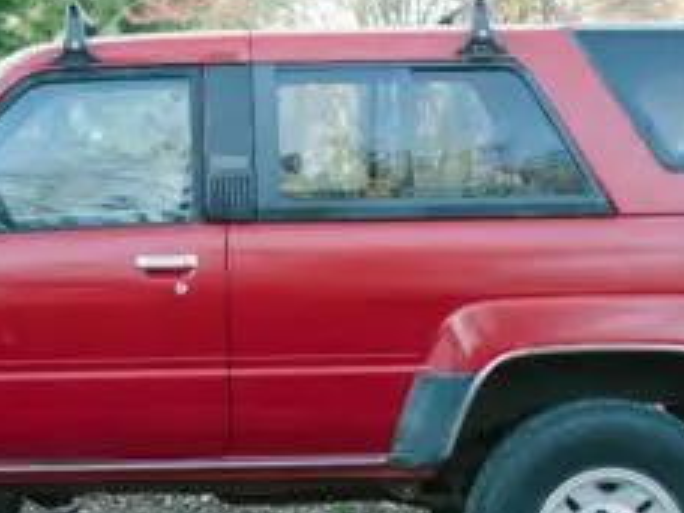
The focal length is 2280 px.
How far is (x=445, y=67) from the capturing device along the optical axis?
6.79 m

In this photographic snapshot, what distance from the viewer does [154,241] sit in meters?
6.56

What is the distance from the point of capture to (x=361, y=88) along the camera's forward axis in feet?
22.2

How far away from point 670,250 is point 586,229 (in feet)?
0.80

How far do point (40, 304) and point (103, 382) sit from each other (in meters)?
0.29

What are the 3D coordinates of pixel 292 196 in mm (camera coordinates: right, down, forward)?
(-144, -174, 6636)

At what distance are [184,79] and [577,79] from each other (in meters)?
1.16

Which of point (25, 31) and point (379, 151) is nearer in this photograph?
point (379, 151)

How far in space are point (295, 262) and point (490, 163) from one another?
67 centimetres

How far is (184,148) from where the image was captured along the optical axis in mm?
6712

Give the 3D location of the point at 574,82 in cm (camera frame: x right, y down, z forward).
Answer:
(69, -51, 677)

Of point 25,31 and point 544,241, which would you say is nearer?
point 544,241

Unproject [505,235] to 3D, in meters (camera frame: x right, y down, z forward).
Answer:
(0.47, -0.06, 6.59)

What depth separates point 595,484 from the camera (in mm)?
6626

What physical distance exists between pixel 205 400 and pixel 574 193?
123 centimetres

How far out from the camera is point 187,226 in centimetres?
659

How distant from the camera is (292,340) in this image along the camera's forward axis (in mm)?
6544

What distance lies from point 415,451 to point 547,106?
1085 millimetres

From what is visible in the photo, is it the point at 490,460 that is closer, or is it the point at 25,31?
the point at 490,460

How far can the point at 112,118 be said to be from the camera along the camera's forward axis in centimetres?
675

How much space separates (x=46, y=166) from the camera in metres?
6.67
